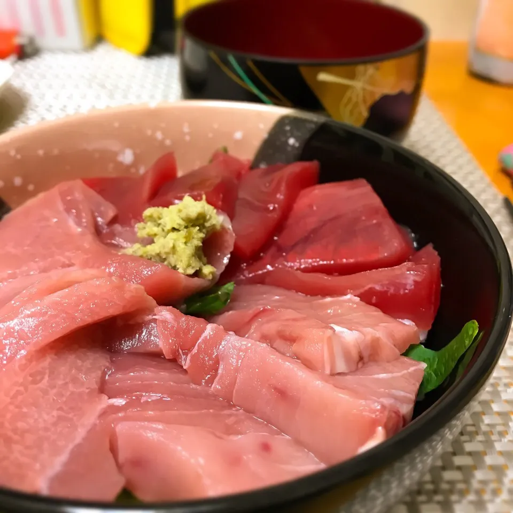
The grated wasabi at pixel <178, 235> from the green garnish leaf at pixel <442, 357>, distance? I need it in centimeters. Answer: As the crow flies, the grated wasabi at pixel <178, 235> to the green garnish leaf at pixel <442, 357> is 8.8 centimeters.
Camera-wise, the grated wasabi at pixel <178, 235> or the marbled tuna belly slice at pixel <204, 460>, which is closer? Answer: From the camera's viewpoint, the closer of the grated wasabi at pixel <178, 235> and the marbled tuna belly slice at pixel <204, 460> is the marbled tuna belly slice.
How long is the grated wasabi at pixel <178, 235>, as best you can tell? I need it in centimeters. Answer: A ruler laid along the grated wasabi at pixel <178, 235> would read about 3.1 centimeters.
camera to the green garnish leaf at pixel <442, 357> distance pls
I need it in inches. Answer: Measured from the camera, the green garnish leaf at pixel <442, 357> is 9.4 inches away.
